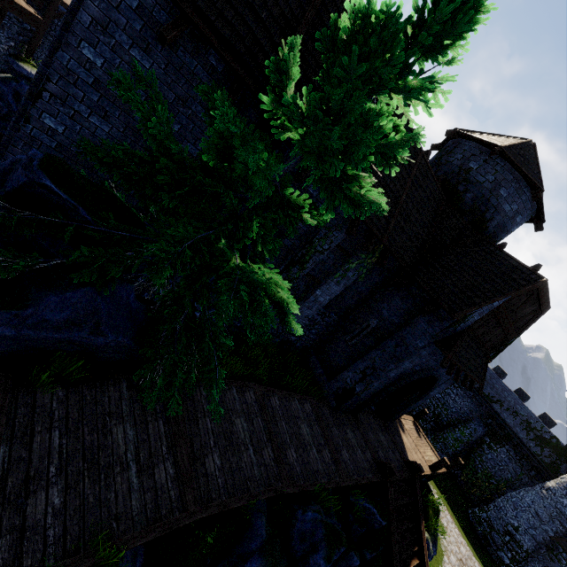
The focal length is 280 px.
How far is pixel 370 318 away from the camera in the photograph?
1230cm

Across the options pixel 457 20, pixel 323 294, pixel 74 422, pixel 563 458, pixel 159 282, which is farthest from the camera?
pixel 563 458

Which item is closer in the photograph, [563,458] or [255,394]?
[255,394]

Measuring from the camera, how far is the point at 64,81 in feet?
16.9

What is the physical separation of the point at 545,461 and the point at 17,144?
4080 centimetres

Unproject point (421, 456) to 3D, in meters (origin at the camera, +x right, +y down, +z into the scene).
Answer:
(7.35, 9.25, 15.13)

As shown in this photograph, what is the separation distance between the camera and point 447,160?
13148 millimetres

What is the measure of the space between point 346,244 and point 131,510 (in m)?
8.81

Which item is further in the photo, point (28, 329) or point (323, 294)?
point (323, 294)

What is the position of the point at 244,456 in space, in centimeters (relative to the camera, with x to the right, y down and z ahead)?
(-95, 417, 682)

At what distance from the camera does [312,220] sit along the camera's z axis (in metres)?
5.44

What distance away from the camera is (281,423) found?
340 inches

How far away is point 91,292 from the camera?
4004 millimetres

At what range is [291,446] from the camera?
27.2ft

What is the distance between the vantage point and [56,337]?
397 centimetres

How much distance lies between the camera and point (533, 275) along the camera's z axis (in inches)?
407

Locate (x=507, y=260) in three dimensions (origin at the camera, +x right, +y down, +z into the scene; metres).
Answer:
(8.72, -0.92, 11.05)

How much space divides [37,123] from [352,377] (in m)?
11.9

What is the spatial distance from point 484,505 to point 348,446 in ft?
96.5

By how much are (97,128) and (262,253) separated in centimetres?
446

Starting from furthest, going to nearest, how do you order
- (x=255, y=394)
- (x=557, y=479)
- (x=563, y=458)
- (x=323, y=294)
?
1. (x=563, y=458)
2. (x=557, y=479)
3. (x=323, y=294)
4. (x=255, y=394)

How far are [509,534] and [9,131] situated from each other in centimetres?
3847

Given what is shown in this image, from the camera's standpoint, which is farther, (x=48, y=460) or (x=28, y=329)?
(x=48, y=460)
